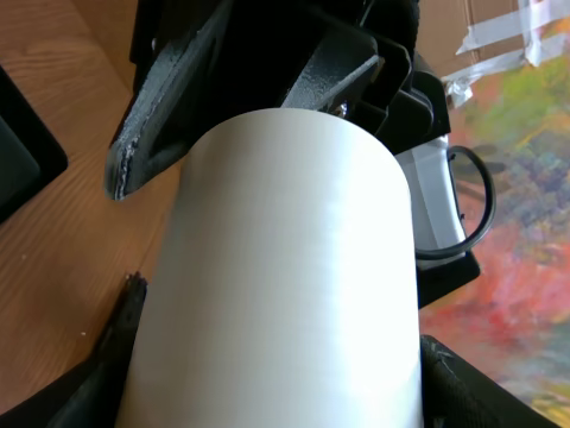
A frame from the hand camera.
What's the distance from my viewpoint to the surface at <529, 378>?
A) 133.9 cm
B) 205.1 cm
A

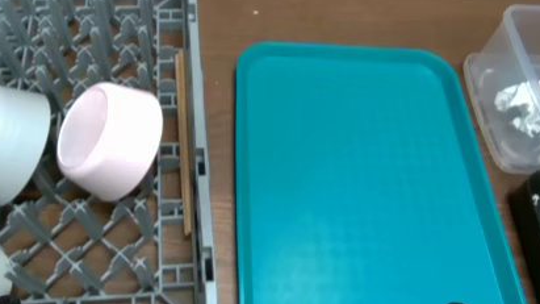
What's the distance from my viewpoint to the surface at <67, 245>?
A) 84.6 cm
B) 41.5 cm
B

